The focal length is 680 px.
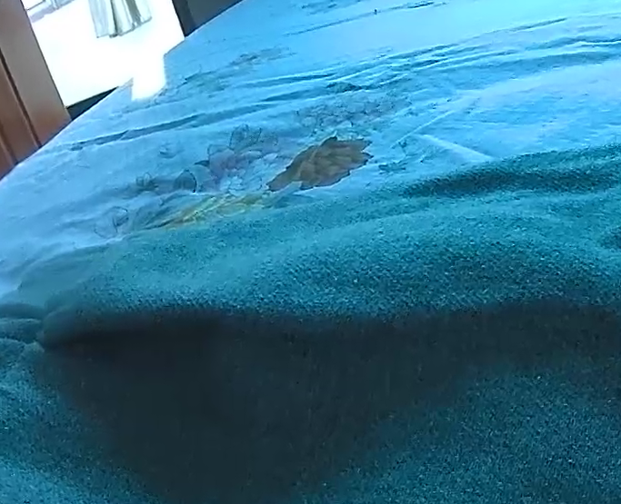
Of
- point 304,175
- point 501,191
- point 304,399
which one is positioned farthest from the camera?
point 304,175

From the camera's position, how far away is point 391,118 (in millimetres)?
402

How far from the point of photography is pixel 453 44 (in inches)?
19.80

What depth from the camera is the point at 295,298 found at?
192mm

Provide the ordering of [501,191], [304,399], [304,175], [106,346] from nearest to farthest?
[304,399] → [106,346] → [501,191] → [304,175]

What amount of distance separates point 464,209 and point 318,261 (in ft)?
0.177

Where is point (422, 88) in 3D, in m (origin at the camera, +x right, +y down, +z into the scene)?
(0.069, -0.107, 0.431)

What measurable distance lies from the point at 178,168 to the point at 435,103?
174 millimetres

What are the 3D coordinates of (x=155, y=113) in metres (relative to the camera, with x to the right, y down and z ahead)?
(-0.141, -0.124, 0.591)

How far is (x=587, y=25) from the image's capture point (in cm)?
44.7

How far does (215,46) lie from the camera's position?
784mm

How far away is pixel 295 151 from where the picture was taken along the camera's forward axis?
0.412 m

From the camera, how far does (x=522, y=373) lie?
0.514ft

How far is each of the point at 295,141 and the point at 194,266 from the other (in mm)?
214

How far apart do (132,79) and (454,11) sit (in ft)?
1.228

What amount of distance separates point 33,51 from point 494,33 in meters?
2.208

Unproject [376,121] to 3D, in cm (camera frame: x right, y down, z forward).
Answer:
(3.8, -7.9, 40.6)

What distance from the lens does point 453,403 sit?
0.516ft

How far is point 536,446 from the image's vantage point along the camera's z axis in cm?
14.1

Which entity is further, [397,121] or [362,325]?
[397,121]

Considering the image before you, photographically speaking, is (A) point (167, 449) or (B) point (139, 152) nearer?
(A) point (167, 449)

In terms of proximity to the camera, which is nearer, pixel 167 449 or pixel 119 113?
pixel 167 449

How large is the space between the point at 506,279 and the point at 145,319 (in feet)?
0.351
